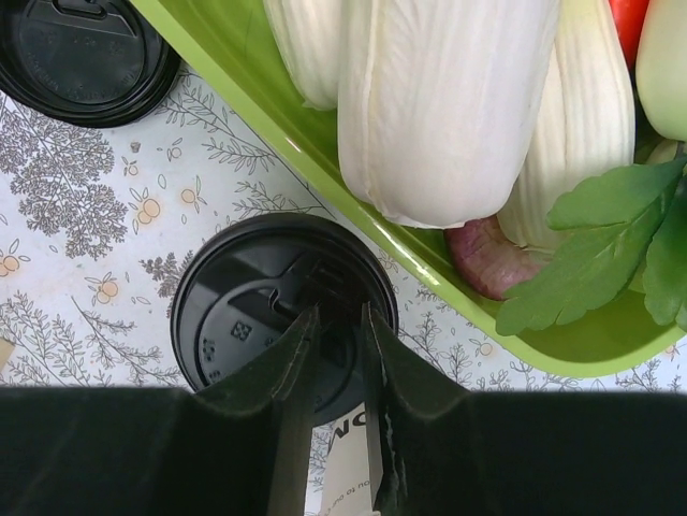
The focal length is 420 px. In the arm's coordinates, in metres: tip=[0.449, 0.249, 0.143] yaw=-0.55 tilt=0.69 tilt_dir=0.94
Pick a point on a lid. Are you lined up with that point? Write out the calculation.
Lid: at (273, 266)
Spot straight below the gripper: (339, 312)
Error right in the picture ≈ -0.023 m
Error up in the picture ≈ 0.017 m
Picture right, in the arm's axes = (cos(yaw), sin(yaw)) = (cos(-0.55), sin(-0.55)) = (0.853, -0.523)
Picture up, in the arm's axes = (-sin(yaw), cos(yaw)) = (0.523, 0.853)
Move = error right × picture right + error up × picture up = -0.023 × (0.853, -0.523) + 0.017 × (0.523, 0.853) = (-0.011, 0.027) m
New position = tip + move = (0.449, 0.249) + (-0.011, 0.027) = (0.438, 0.276) m
Length of the move = √((-0.011)² + 0.027²) = 0.029 m
Lined up (within 0.02 m)? 0.029 ≥ 0.02, so no
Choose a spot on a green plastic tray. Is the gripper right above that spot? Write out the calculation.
Green plastic tray: at (222, 37)
Spot straight below the gripper: (339, 312)
Error right in the picture ≈ -0.058 m
Error up in the picture ≈ 0.126 m
Picture right, in the arm's axes = (cos(yaw), sin(yaw)) = (cos(-0.55), sin(-0.55)) = (0.853, -0.523)
Picture up, in the arm's axes = (-sin(yaw), cos(yaw)) = (0.523, 0.853)
Move = error right × picture right + error up × picture up = -0.058 × (0.853, -0.523) + 0.126 × (0.523, 0.853) = (0.016, 0.138) m
New position = tip + move = (0.449, 0.249) + (0.016, 0.138) = (0.465, 0.387) m
Length of the move = √(0.016² + 0.138²) = 0.139 m
Lined up (within 0.02 m)? 0.139 ≥ 0.02, so no
